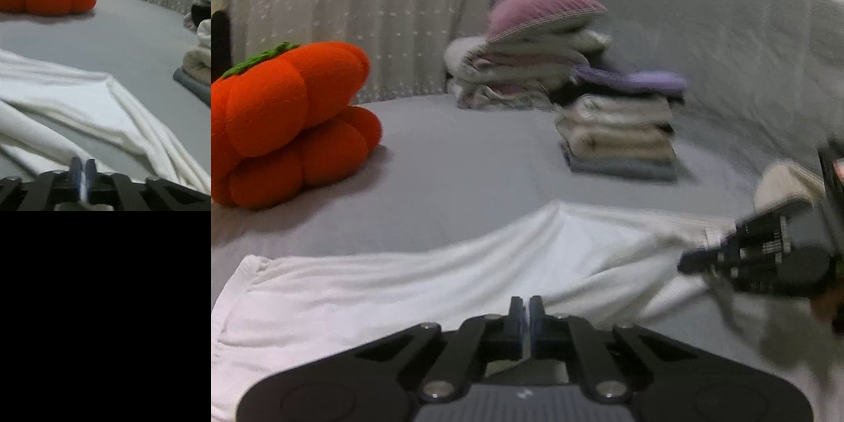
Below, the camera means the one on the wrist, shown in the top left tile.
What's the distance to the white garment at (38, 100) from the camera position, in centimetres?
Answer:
22.7 cm.
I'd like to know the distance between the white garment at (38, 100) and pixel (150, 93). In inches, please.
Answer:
6.6 in.
